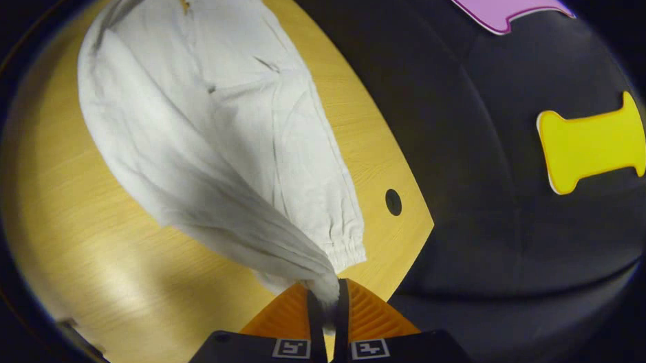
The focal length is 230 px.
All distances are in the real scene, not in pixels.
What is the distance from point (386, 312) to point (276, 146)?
24.1 centimetres

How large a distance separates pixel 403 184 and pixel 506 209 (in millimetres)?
254

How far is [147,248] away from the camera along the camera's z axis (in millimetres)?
144

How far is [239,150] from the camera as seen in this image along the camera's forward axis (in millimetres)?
236

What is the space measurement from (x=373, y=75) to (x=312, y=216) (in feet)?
1.271

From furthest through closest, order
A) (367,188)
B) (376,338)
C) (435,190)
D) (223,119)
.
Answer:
(435,190) → (367,188) → (223,119) → (376,338)

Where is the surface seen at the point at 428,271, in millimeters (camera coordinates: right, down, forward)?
(283, 272, 495)

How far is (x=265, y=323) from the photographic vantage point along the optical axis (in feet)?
0.241

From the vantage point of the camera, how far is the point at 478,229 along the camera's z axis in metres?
0.412

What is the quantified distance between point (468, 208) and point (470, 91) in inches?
11.48

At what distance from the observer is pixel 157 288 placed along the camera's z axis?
0.134 m

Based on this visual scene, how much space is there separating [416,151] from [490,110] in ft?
0.673

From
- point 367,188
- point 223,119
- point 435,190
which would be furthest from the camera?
point 435,190

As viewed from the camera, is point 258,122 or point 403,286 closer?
point 258,122

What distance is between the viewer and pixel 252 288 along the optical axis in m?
0.194

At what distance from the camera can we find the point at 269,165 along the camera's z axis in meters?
0.259

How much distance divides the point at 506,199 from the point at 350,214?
0.351 metres

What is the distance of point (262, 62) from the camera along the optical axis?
29.1 centimetres

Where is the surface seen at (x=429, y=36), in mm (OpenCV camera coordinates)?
(205, -322, 302)

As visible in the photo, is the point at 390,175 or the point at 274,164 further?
the point at 390,175

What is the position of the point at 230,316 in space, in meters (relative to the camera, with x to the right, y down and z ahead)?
(-0.094, 0.153, 0.167)

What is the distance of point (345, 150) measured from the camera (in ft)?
1.182

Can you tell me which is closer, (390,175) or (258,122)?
(258,122)
